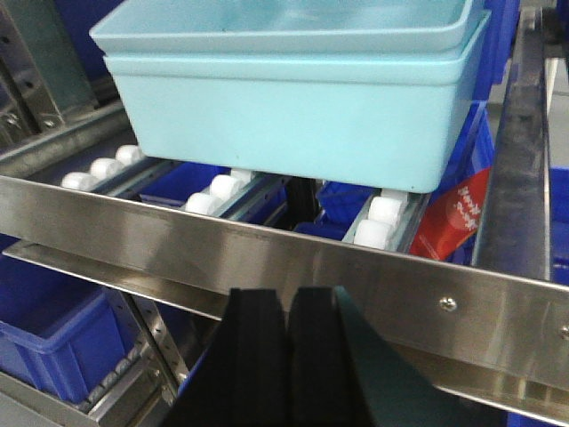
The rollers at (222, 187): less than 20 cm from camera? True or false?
false

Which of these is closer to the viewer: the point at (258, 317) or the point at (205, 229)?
point at (258, 317)

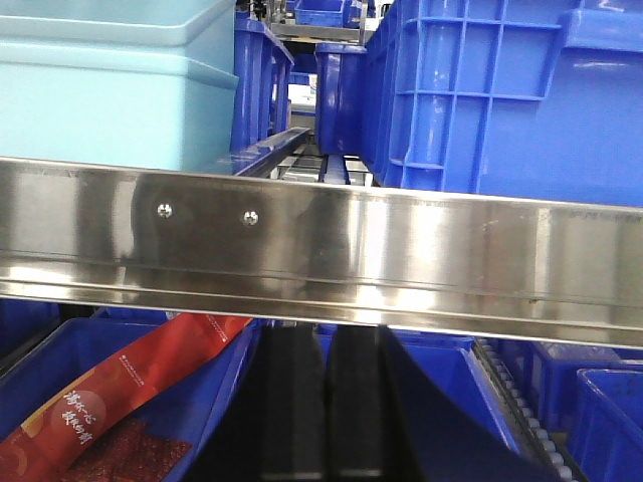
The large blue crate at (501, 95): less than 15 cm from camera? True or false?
false

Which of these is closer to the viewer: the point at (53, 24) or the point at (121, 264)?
point at (121, 264)

